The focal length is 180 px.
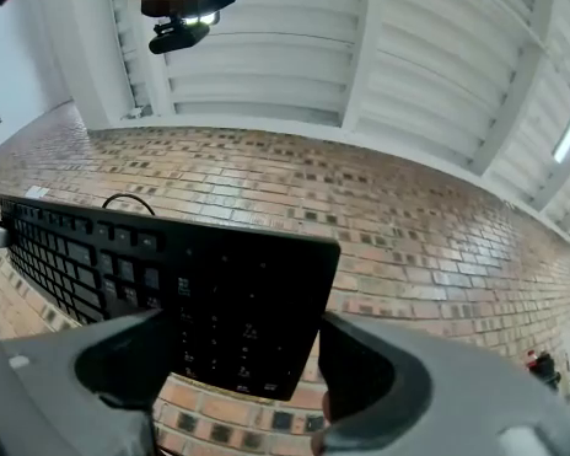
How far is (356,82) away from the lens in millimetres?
1072

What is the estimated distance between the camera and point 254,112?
140.6cm

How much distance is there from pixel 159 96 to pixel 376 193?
1735 mm

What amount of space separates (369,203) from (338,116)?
100.4cm

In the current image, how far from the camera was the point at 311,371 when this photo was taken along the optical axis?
38.4 centimetres

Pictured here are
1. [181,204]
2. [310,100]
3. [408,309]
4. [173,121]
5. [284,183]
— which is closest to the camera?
[408,309]

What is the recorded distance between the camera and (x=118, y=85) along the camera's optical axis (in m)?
0.96

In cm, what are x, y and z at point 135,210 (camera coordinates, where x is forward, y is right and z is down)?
(56.9, -57.0, -6.4)

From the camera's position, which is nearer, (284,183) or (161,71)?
(284,183)

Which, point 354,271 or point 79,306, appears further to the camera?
point 354,271

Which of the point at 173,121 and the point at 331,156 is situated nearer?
the point at 331,156

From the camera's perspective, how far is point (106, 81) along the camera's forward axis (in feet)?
2.71

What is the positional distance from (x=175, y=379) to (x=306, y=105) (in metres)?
1.75

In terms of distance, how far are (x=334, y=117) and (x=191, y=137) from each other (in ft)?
3.77

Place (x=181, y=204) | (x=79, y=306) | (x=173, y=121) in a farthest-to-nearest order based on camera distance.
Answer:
(x=173, y=121) > (x=181, y=204) > (x=79, y=306)

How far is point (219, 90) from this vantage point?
1.25 m

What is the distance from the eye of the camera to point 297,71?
3.794ft

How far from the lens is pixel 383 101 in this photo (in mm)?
1246

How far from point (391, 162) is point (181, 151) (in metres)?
1.25

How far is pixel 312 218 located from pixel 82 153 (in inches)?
62.54

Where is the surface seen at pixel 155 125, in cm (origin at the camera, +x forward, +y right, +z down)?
(105.4, -93.5, -77.3)

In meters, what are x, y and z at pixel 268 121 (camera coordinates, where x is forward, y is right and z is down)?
(1.235, -0.097, -0.777)

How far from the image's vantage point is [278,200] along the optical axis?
0.72 meters
